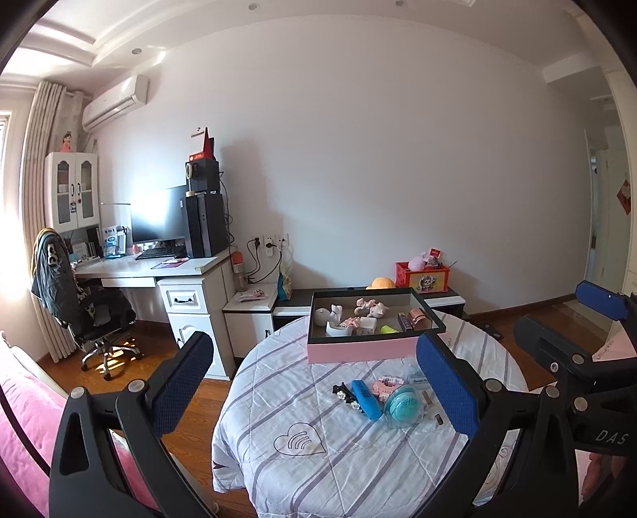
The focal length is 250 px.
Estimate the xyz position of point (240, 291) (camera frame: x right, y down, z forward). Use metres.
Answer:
(-0.482, 0.192, 1.585)

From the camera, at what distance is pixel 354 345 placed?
1.455 feet

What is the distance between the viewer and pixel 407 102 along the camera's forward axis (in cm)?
139.7

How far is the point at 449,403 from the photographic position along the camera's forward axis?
0.231ft

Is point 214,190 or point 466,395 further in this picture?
point 214,190

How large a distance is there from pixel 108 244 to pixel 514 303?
3.812m

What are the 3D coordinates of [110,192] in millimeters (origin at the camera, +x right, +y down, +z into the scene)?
(-1850, -641, 1611)

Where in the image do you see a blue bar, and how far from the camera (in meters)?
(366,398), 0.320 meters

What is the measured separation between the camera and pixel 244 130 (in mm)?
1488

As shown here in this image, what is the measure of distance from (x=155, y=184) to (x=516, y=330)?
2118mm

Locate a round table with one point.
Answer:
(302,470)

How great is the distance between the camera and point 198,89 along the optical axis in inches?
55.35

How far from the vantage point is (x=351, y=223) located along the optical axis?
5.293 ft

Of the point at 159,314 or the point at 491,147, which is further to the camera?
the point at 159,314

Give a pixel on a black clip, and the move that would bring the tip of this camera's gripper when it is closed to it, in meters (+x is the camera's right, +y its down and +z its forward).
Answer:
(342,390), offset (0.049, 0.176, 0.233)

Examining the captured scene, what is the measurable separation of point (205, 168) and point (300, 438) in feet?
4.693

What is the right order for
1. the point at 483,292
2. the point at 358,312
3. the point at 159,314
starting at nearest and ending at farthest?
the point at 358,312 < the point at 483,292 < the point at 159,314

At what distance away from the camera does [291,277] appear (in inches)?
67.30

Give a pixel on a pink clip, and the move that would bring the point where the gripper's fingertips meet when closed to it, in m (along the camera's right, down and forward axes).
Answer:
(387,384), offset (0.124, 0.169, 0.228)

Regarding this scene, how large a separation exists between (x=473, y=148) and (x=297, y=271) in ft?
5.430

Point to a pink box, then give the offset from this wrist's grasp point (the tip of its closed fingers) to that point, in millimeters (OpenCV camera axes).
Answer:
[360,351], offset (92, 138, 316)

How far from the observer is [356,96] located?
1409mm
